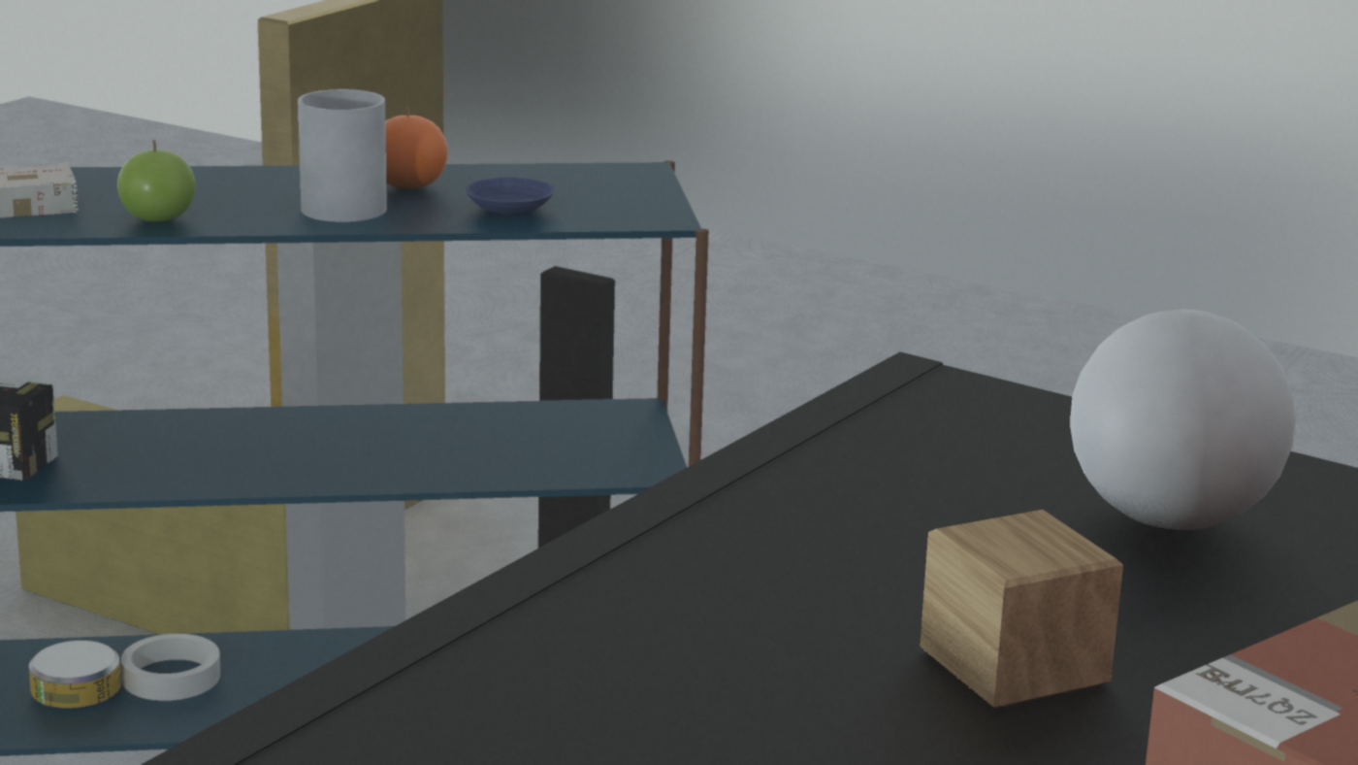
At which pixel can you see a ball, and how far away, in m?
(1182, 419), 0.579 m

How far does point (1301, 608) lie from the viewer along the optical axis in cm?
57.0

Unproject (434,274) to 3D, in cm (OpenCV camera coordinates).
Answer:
(-40.3, -17.8, 387.0)

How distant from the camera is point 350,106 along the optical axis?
2.126 metres

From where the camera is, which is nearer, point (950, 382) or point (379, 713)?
point (379, 713)

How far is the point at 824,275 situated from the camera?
5.193 meters

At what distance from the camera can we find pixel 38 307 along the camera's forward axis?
4.843 m

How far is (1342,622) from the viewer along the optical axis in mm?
431

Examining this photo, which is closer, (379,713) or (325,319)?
(379,713)

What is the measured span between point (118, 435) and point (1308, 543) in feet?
5.882

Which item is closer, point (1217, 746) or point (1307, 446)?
point (1217, 746)

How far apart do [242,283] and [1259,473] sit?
4.568 m

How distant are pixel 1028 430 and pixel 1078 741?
180 millimetres

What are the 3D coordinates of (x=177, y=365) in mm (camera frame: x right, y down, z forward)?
(-971, -33, 4551)

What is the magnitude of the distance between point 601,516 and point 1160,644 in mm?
147

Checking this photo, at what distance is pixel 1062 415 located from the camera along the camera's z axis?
26.98 inches

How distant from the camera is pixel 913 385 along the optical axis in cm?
70.5

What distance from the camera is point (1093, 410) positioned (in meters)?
0.594
